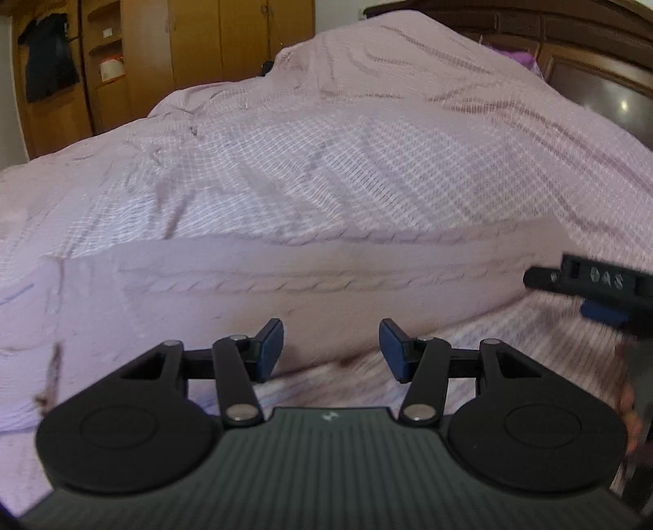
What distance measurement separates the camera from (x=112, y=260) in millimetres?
242

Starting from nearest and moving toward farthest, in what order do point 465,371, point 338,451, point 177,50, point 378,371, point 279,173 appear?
point 338,451 < point 465,371 < point 378,371 < point 279,173 < point 177,50

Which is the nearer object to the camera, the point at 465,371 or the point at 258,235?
the point at 465,371

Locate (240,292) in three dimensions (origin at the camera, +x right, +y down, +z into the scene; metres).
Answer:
(-0.062, 0.024, 0.209)

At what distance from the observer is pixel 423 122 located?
1.229 ft

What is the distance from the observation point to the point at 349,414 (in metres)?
0.062

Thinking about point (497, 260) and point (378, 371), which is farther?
point (497, 260)

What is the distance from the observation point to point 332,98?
0.739 meters

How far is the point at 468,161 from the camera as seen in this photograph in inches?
12.43

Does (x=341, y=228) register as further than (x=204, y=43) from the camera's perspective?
No

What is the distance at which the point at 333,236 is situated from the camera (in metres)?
0.261

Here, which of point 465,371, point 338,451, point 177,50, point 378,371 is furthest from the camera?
point 177,50

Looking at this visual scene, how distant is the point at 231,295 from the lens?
20.6 centimetres

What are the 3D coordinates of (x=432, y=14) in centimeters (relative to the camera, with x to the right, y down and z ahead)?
(47.8, -112.8, 100.4)

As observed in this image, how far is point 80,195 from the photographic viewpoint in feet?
1.332

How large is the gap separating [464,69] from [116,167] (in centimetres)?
85.8

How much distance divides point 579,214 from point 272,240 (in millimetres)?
328

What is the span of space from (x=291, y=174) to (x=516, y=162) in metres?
0.281

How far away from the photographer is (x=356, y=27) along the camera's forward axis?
2.774 feet

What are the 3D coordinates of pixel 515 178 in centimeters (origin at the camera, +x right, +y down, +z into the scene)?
(21.7, -9.3, 29.7)

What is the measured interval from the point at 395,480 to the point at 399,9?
1.751 meters

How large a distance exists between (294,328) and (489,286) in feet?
0.490

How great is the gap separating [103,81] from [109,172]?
2.482m
